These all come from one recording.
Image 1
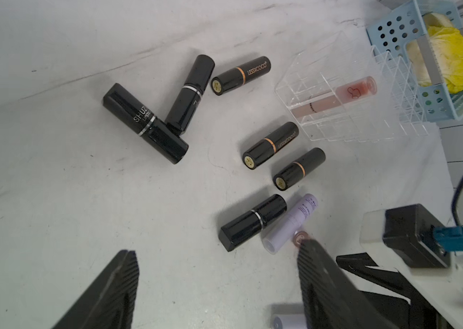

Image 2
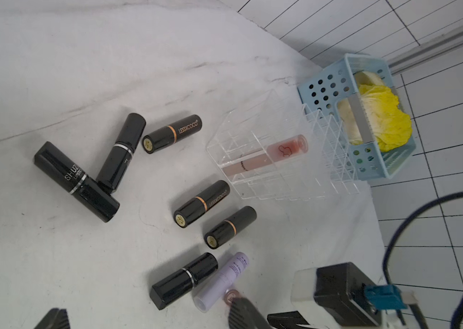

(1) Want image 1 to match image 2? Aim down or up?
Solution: Up.
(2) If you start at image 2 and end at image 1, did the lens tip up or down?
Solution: Down.
